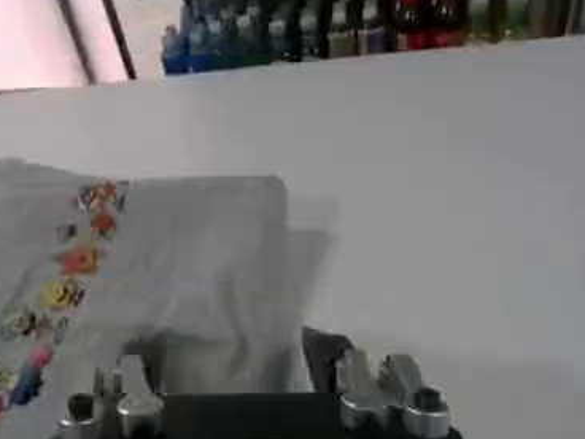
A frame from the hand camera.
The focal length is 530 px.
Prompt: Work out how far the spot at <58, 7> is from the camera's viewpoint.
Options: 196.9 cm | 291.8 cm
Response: 196.9 cm

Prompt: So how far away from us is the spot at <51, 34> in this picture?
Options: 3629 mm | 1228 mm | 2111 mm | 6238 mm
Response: 2111 mm

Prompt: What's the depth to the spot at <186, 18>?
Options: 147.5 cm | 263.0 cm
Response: 147.5 cm

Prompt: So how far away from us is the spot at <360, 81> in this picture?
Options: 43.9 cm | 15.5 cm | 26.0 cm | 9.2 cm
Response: 43.9 cm

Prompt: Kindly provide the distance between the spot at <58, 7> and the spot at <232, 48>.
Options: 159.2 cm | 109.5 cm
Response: 109.5 cm

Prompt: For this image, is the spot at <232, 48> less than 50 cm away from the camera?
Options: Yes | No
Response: No

